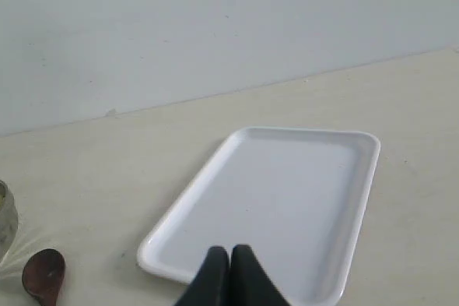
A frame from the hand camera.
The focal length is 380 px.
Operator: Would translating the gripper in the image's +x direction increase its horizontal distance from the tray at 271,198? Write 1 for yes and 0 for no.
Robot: 0
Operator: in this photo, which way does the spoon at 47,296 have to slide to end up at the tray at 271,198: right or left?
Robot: Right.
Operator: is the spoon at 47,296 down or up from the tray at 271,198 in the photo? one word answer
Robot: Down.
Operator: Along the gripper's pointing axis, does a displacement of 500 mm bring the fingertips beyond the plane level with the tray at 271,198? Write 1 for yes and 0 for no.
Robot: 1
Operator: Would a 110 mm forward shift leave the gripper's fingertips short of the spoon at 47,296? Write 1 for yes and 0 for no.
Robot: 1
